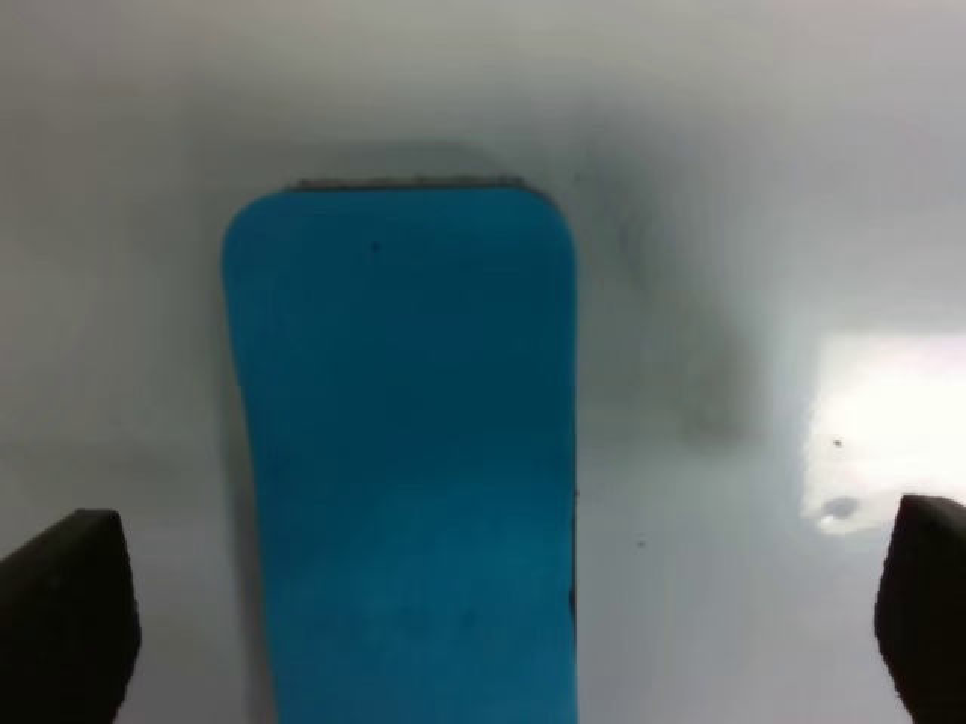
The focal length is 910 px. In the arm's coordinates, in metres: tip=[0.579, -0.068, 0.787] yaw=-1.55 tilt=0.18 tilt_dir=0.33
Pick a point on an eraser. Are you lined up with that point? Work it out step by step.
Eraser: pixel (409, 454)
Where the gripper would land: (517, 530)
Error right in the image: about -0.016 m
Error up in the image: about 0.012 m
Image right, in the arm's axes = (cos(yaw), sin(yaw)) = (cos(-1.55), sin(-1.55)) = (0.021, -1.000)
Image up, in the arm's axes = (-sin(yaw), cos(yaw)) = (1.000, 0.021)
Move = error right * image right + error up * image up = -0.016 * (0.021, -1.000) + 0.012 * (1.000, 0.021) = (0.012, 0.016) m
New position = tip + move = (0.579, -0.068) + (0.012, 0.016) = (0.591, -0.052) m
Distance to move = sqrt(0.012^2 + 0.016^2) = 0.02000 m
Lined up (within 0.02 m)? 0.02000 >= 0.02, so no
